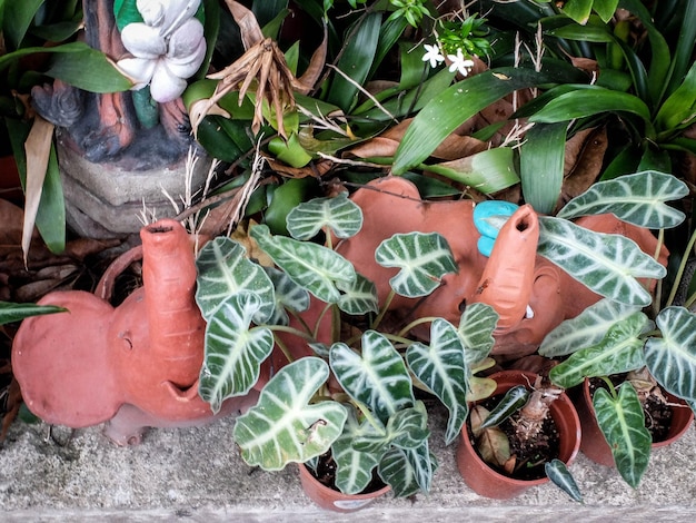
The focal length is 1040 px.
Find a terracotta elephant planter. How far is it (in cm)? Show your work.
Location: (479, 274)
Opposite edges: (359, 232), (664, 263)
Size in the image = sqrt((664 - 359)^2 + (263 - 232)^2) = 307 px
Actual size ≈ 28.3 cm
Depth = focal length * actual size / size in the image = 1040 * 28.3 / 307 = 95.9 cm
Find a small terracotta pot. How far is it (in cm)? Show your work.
Location: (501, 481)
Opposite edges: (469, 486), (568, 397)
Size in the image = sqrt((568 - 469)^2 + (486 - 397)^2) = 133 px
Actual size ≈ 12.1 cm
Depth = focal length * actual size / size in the image = 1040 * 12.1 / 133 = 94.6 cm
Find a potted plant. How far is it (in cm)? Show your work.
Location: (353, 363)
Opposite edges: (206, 245), (450, 441)
Size in the image = sqrt((450 - 206)^2 + (441 - 245)^2) = 313 px
Actual size ≈ 25.9 cm
Depth = focal length * actual size / size in the image = 1040 * 25.9 / 313 = 86.1 cm
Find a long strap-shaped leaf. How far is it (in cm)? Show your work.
Location: (457, 111)
Opposite edges: (391, 167), (527, 69)
Size in the image = sqrt((527 - 391)^2 + (167 - 69)^2) = 168 px
Actual size ≈ 15.9 cm
Depth = focal length * actual size / size in the image = 1040 * 15.9 / 168 = 98.4 cm
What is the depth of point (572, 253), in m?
0.884
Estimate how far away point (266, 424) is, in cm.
83.5
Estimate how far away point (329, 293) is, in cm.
87.7
